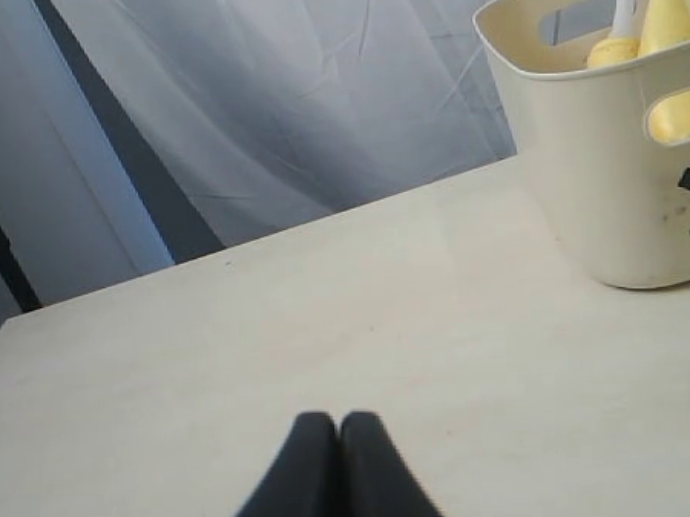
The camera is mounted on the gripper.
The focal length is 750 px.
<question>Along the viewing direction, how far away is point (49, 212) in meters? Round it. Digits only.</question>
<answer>1.05</answer>
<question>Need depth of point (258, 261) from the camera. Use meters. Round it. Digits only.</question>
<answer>0.68</answer>
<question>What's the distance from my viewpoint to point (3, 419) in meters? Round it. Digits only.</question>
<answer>0.58</answer>
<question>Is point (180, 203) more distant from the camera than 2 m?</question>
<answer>no</answer>
